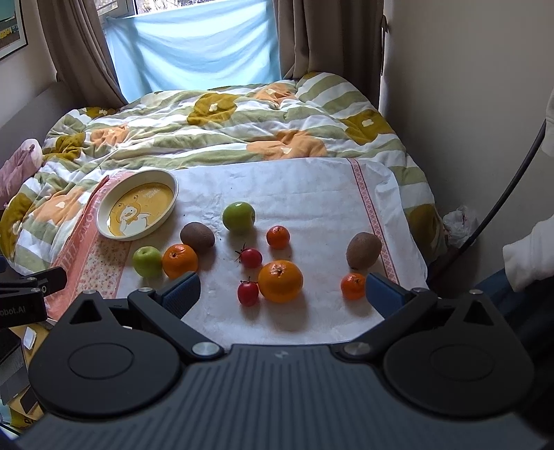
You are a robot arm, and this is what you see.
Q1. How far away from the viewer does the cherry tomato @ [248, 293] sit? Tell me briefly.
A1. Roughly 13.7 inches.

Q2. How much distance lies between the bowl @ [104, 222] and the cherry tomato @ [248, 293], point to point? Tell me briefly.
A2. 14.1 inches or so.

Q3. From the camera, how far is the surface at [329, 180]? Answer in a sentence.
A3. Its depth is about 20.7 inches.

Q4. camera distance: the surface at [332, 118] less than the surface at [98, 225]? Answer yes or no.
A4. no

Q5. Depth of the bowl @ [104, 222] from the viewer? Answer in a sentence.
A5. It's roughly 18.0 inches from the lens.

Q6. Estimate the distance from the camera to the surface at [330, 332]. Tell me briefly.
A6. Close to 12.6 inches.

